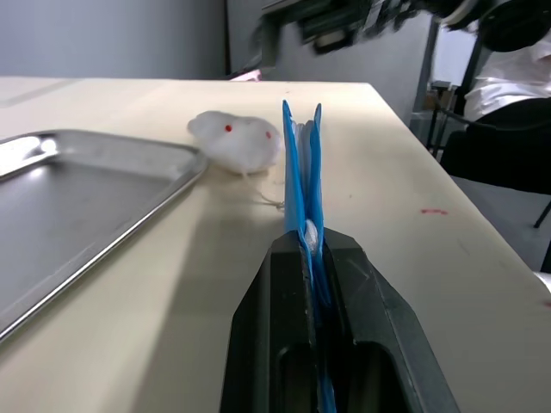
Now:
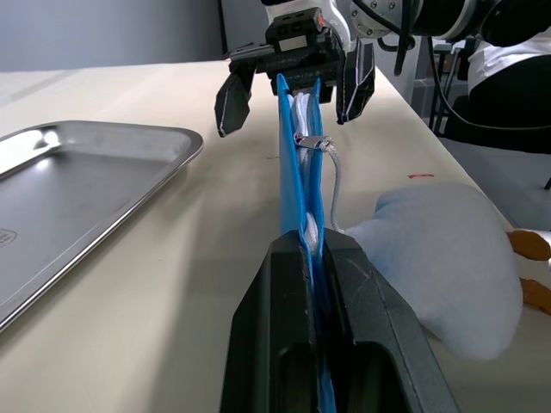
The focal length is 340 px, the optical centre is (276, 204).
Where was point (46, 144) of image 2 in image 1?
[43, 152]
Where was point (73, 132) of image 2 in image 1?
[72, 142]
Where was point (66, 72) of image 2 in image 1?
[68, 81]
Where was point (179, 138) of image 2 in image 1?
[183, 155]
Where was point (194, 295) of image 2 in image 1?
[197, 329]
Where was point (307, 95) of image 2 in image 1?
moved
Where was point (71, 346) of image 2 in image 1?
[56, 382]
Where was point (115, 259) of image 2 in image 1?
[111, 282]
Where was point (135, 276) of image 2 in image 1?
[133, 303]
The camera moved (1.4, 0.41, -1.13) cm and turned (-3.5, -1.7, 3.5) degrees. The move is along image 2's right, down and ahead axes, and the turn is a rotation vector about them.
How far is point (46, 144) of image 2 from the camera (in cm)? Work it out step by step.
Same point in image 1: (43, 152)
Lens distortion: small
With the camera's turn undone = (43, 152) rotated by (3.5, 1.7, -3.5) degrees = (52, 146)
Disparity in x = 52 - 46 = 6 px, too small to triangulate
Depth by eye ≈ 35.3 cm
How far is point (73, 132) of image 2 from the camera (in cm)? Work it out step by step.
Same point in image 1: (72, 142)
Lens distortion: small
With the camera's turn undone = (72, 142) rotated by (3.5, 1.7, -3.5) degrees = (79, 134)
Disparity in x = 79 - 73 = 6 px, too small to triangulate
Depth by eye ≈ 35.7 cm
